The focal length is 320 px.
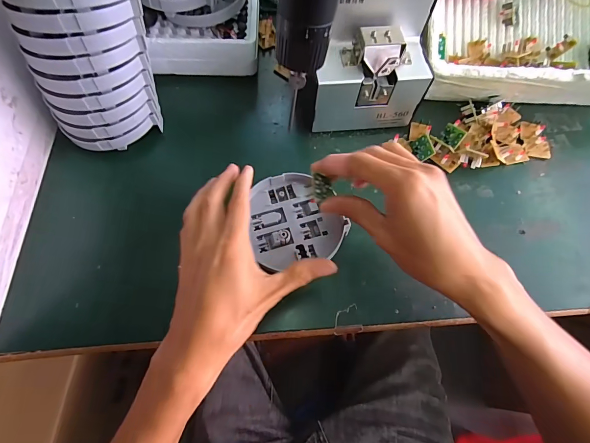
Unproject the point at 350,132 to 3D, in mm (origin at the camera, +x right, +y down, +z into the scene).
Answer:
(68, -110, 399)

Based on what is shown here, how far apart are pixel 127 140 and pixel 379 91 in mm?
281

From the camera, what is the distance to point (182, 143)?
18.67 inches

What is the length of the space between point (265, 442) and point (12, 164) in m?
0.428

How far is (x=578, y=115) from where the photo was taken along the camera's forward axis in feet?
1.400

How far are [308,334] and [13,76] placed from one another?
1.236ft

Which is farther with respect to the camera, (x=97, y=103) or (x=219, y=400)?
(x=219, y=400)

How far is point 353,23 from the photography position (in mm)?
330

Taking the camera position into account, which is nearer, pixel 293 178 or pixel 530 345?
pixel 530 345

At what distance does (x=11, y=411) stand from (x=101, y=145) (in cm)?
44.0

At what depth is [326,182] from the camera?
280 millimetres

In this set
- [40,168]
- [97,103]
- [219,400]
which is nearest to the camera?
[97,103]

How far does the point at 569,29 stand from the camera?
1.373ft

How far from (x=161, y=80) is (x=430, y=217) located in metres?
0.391

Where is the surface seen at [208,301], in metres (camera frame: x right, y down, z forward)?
(-0.063, 0.058, 0.235)

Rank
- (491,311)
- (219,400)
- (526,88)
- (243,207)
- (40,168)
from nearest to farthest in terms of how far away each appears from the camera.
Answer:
1. (491,311)
2. (243,207)
3. (40,168)
4. (526,88)
5. (219,400)

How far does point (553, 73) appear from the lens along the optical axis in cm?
36.1

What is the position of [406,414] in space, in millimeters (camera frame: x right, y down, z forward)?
(158, 274, 461)

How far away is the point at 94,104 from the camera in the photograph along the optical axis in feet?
1.014

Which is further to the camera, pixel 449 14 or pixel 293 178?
pixel 449 14

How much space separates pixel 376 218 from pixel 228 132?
356 mm

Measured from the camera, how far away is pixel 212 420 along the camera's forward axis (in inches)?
16.53

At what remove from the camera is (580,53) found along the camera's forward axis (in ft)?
1.386
